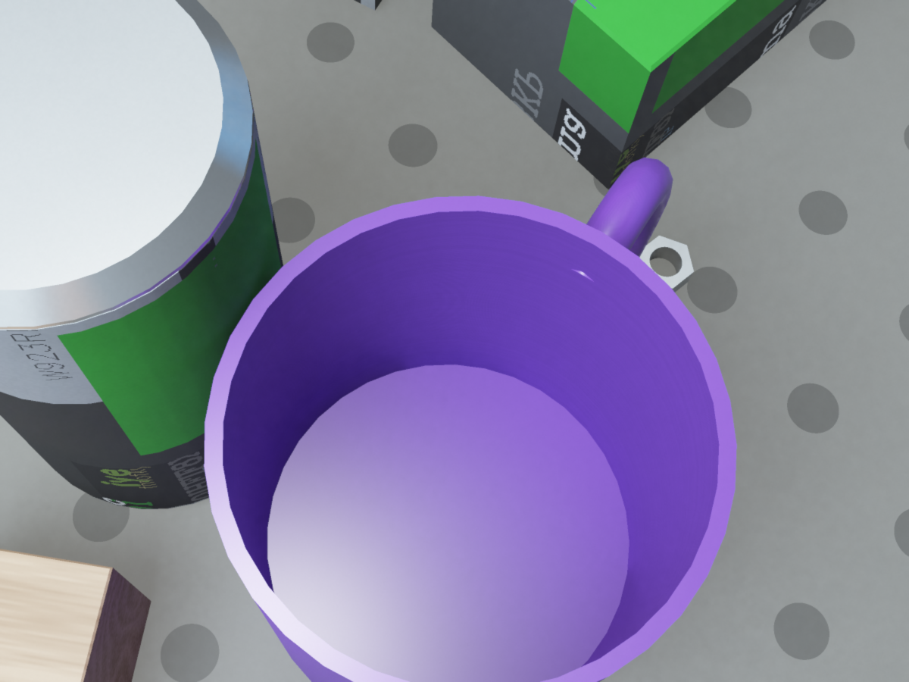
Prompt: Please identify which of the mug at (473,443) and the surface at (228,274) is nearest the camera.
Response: The surface at (228,274).

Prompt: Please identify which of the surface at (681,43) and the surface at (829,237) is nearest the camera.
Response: The surface at (681,43).

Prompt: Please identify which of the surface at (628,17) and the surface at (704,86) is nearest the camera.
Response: The surface at (628,17).

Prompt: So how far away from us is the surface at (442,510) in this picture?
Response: About 11.2 inches.

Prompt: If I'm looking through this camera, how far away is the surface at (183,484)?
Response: About 10.4 inches.

